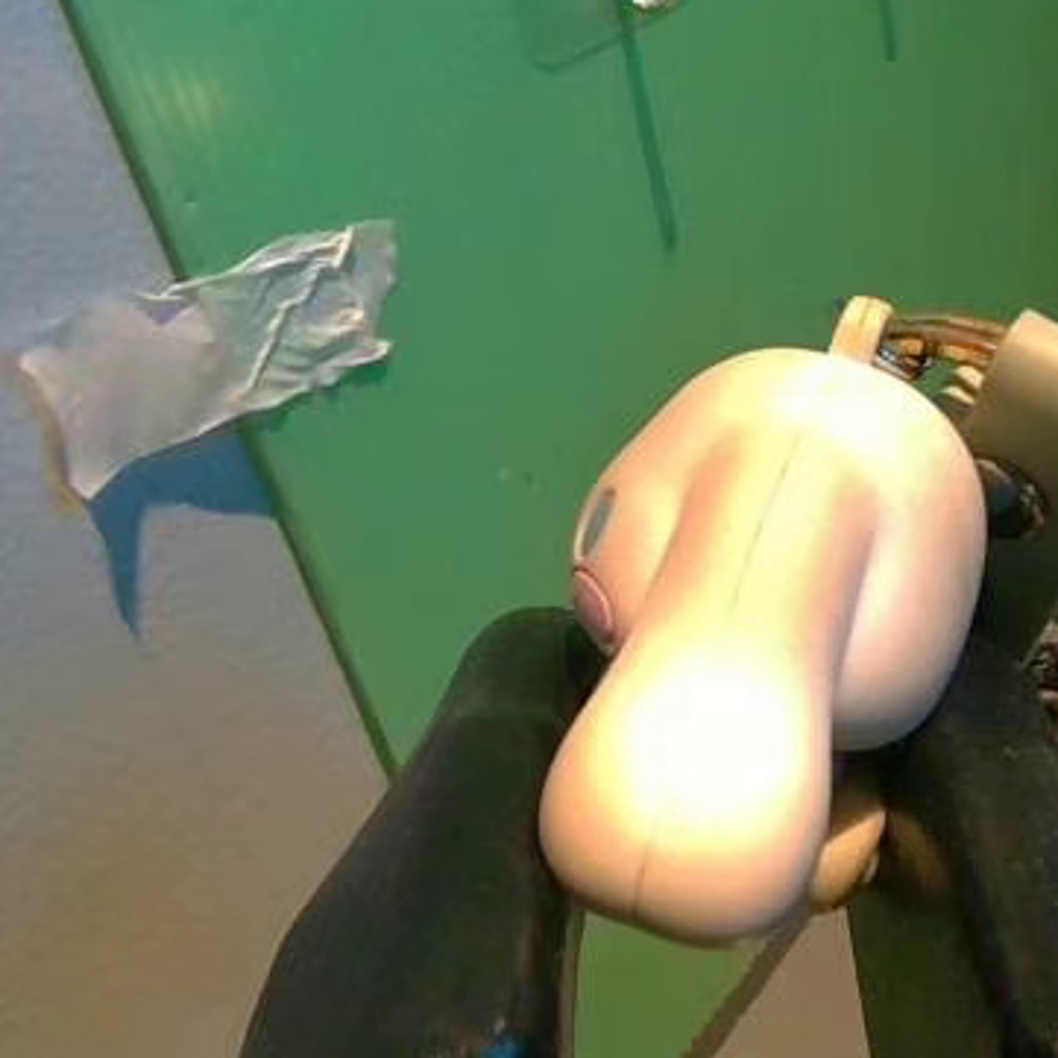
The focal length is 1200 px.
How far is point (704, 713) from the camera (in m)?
0.066
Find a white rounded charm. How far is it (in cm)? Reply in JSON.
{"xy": [760, 622], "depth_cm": 6.8}
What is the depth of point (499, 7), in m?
0.213
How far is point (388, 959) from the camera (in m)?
0.065
